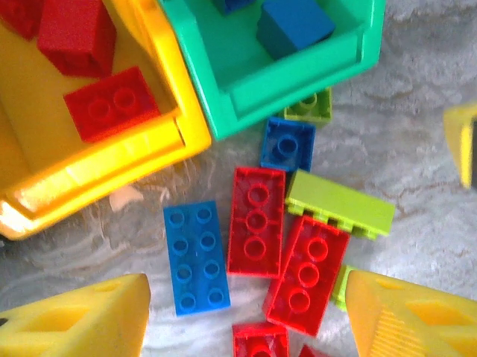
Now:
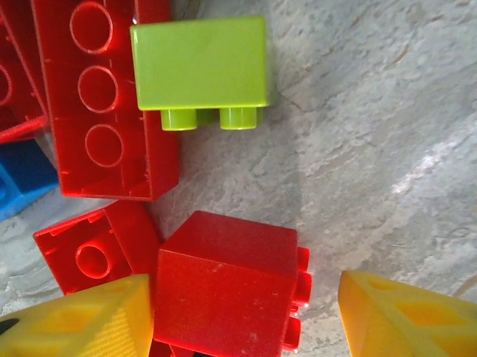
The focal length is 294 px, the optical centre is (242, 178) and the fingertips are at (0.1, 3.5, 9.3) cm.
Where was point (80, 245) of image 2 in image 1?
[252, 348]
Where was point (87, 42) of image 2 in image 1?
[316, 255]
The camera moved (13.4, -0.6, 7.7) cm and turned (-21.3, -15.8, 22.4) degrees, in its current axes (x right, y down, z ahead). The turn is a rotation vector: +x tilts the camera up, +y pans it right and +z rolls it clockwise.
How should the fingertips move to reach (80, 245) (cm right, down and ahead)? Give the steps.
Match in image 1: (252, 348)
Lens distortion: small
With the camera's turn undone = (252, 348) rotated by (21.3, 15.8, -22.4) degrees = (370, 201)
Parallax in x = 370 - 80 = 290 px
Pixels from centre = 370 - 242 = 128 px
Depth = (focal length * move right - pixels from centre * move ahead) / parallax = (294 * 13.4 - 128 * 7.7) / 290 = (3939.6 - 985.6) / 290 = 2954 / 290 = 10.2 cm
Right of the camera = (x - centre x) * depth / focal length = (80 - 242) * 10.2 / 294 = -5.6 cm
Down from the camera = (y - centre y) * depth / focal length = (245 - 178) * 10.2 / 294 = 2.3 cm
Offset = (right, down, depth) - fingertips = (-5.6, 2.3, 10.2) - (0.1, 3.5, 9.3) = (-5.7, -1.2, 0.9) cm
Between the fingers? no
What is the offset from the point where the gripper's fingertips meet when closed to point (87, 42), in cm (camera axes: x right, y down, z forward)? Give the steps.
Match in image 1: (316, 255)
Lens distortion: small
With the camera's turn undone = (316, 255) rotated by (21.3, 15.8, -22.4) degrees = (414, 93)
Parallax in x = 414 - 87 = 327 px
Pixels from centre = 414 - 242 = 172 px
Depth = (focal length * move right - pixels from centre * move ahead) / parallax = (294 * 13.4 - 172 * 7.7) / 327 = (3939.6 - 1324.4) / 327 = 2615.2 / 327 = 8.0 cm
Right of the camera = (x - centre x) * depth / focal length = (87 - 242) * 8.0 / 294 = -4.2 cm
Down from the camera = (y - centre y) * depth / focal length = (42 - 178) * 8.0 / 294 = -3.7 cm
Offset = (right, down, depth) - fingertips = (-4.2, -3.7, 8.0) - (0.1, 3.5, 9.3) = (-4.3, -7.2, -1.3) cm
Between the fingers? no
